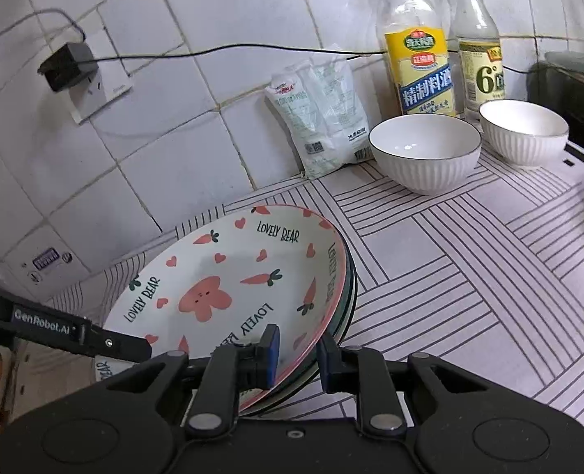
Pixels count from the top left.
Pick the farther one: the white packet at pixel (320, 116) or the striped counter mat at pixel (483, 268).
white packet
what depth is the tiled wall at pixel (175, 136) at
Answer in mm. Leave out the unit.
355
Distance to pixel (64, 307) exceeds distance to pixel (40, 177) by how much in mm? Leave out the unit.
54
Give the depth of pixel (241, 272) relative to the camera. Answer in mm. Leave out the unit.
239
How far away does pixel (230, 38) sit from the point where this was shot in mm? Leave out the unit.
303
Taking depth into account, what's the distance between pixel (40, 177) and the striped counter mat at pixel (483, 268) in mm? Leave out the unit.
530
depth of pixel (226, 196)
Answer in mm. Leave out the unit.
421
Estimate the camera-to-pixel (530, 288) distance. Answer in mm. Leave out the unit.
182
